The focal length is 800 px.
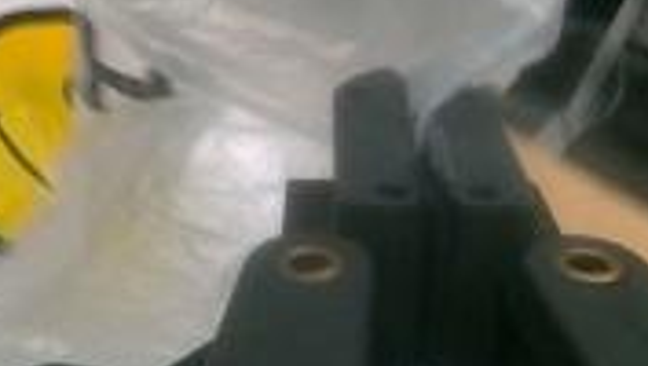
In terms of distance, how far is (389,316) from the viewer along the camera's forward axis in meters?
0.084

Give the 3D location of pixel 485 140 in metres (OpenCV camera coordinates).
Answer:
(0.019, -0.005, 0.094)

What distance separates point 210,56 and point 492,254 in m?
0.097

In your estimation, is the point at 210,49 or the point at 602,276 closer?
the point at 602,276

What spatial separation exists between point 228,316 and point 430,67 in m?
0.084

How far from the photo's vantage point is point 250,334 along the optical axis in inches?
2.56

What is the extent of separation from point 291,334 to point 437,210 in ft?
0.086

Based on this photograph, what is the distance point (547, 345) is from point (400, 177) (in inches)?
1.04

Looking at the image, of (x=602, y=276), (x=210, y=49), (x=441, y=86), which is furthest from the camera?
(x=210, y=49)

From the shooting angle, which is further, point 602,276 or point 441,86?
point 441,86

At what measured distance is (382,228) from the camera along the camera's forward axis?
3.24 inches

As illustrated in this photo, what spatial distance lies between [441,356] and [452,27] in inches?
2.83

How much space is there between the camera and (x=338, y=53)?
154mm

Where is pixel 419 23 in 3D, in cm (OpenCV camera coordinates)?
(1.7, -2.9, 14.3)

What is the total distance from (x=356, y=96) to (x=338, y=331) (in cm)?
5.5

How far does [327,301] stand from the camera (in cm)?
6.9

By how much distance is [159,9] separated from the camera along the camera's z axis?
0.161m

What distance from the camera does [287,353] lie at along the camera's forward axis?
63 millimetres

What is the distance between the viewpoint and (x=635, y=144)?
5.636 ft

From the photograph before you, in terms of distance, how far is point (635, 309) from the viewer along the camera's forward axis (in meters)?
0.066

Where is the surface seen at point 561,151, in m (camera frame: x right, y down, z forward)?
(0.489, -0.065, 1.625)

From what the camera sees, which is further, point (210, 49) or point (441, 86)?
point (210, 49)

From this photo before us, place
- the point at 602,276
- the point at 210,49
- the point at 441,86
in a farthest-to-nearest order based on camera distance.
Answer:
the point at 210,49, the point at 441,86, the point at 602,276
